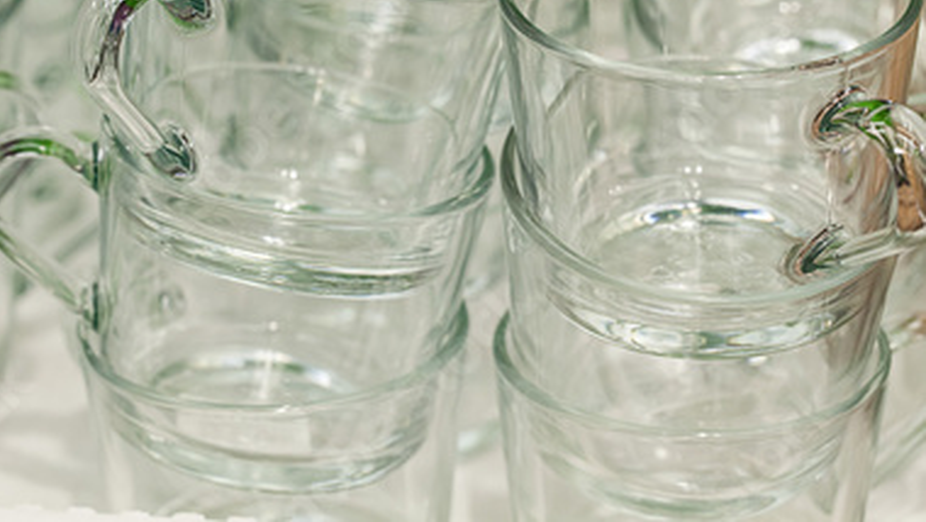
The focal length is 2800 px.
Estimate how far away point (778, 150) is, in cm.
56.5
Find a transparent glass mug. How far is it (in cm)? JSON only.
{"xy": [257, 332], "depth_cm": 59.1}
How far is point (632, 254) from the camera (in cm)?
55.6
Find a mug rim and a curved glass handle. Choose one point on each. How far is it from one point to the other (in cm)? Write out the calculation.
Mug rim: pixel (634, 428), depth ≈ 54.9 cm
Curved glass handle: pixel (108, 54), depth ≈ 54.9 cm
Difference across the image ≈ 12.6 cm
Depth difference = 54.9 - 54.9 = 0.0 cm
Total distance = √(difference across the image² + depth difference²) = √(12.6² + 0.0²) = 12.6 cm
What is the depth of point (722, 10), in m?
0.638
